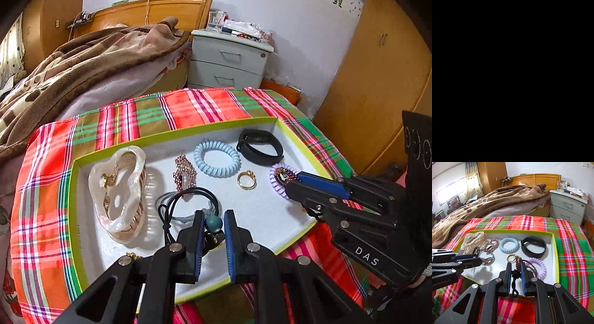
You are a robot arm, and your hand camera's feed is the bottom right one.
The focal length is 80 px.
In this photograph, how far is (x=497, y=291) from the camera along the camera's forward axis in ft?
0.212

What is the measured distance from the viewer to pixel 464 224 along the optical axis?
45.2cm

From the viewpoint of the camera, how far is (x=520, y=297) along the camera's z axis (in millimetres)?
115

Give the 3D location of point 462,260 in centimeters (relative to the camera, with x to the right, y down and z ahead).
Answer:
(-9.0, 3.0, 11.3)

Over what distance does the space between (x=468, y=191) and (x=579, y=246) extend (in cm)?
273.4

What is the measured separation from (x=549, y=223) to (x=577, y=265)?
18.3 centimetres

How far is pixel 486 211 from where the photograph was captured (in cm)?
50.5

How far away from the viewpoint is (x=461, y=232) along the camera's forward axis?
33.1 centimetres

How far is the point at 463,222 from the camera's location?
0.446m

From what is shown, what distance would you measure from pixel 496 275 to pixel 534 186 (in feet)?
3.011

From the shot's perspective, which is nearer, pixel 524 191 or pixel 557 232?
pixel 557 232

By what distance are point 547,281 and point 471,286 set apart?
5.20 inches

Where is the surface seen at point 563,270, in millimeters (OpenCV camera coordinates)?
(111, 59, 135)

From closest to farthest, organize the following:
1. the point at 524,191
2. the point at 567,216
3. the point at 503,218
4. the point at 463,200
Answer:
the point at 503,218 < the point at 567,216 < the point at 524,191 < the point at 463,200

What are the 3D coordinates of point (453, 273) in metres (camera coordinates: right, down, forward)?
(-0.081, 0.040, 0.075)

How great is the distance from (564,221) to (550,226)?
0.088 m

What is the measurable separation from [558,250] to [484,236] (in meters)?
0.221

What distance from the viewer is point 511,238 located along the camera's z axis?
0.718ft

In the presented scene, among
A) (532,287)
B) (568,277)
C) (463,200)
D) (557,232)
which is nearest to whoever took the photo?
(532,287)

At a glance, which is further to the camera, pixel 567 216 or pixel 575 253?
pixel 567 216

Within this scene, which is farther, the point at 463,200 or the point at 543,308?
the point at 463,200

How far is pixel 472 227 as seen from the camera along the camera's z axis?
326mm

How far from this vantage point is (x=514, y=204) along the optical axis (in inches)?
21.27
